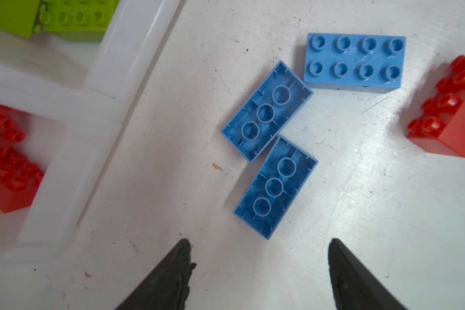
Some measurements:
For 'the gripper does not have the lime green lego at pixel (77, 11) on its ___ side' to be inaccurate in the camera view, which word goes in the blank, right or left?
Left.
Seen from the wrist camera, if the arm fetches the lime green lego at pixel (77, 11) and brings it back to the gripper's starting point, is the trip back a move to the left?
No.
